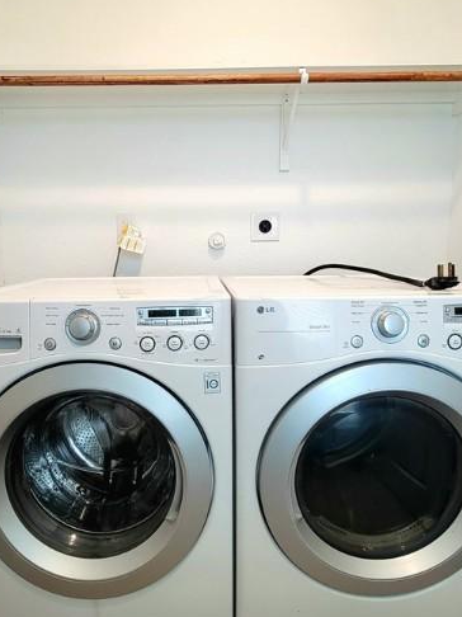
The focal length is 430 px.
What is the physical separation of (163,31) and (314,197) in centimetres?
80

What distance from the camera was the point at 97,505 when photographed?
3.49 ft

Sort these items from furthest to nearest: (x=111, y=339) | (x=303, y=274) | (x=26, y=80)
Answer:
(x=303, y=274) → (x=26, y=80) → (x=111, y=339)

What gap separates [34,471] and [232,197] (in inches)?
43.4

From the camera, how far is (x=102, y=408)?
1036 mm

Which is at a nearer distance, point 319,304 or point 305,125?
point 319,304

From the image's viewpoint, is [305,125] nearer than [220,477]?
No

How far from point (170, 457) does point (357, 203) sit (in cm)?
115

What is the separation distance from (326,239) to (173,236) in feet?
1.89

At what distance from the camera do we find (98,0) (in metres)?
1.50

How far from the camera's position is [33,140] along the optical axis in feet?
5.04

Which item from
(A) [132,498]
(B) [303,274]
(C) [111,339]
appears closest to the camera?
(C) [111,339]

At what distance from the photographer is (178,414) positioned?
0.91 meters

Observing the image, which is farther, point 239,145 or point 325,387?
point 239,145

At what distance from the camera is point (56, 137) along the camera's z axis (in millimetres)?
1543

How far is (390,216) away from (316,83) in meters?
0.58

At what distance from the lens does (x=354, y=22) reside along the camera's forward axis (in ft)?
5.15

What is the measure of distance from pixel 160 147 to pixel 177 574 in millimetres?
1331

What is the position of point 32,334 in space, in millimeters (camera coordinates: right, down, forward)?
(-418, 55, 888)

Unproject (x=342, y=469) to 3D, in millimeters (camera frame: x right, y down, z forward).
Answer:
(267, 391, 1073)

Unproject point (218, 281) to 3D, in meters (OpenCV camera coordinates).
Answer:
(-0.04, -0.08, 1.25)

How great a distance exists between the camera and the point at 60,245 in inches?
62.5

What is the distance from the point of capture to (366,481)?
3.55 feet
